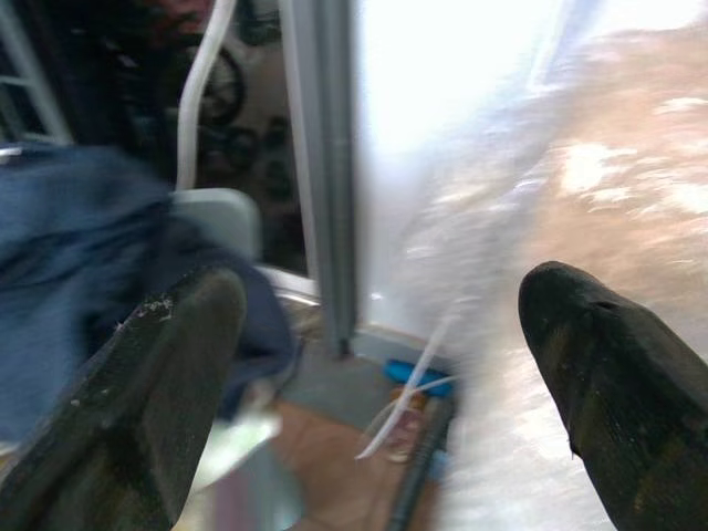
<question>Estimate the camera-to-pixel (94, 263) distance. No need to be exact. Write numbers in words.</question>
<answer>twenty-two centimetres</answer>
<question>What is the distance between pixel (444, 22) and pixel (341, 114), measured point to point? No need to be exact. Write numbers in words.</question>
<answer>twenty centimetres</answer>
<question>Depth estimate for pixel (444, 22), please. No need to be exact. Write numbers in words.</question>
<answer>sixty-one centimetres</answer>
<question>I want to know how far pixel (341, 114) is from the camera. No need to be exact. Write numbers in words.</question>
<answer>seventy-two centimetres</answer>
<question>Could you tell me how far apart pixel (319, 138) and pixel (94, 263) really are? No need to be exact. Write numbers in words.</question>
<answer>fifty-seven centimetres</answer>
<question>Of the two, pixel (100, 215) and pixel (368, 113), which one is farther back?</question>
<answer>pixel (368, 113)</answer>
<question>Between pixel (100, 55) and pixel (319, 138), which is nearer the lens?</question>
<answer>pixel (319, 138)</answer>
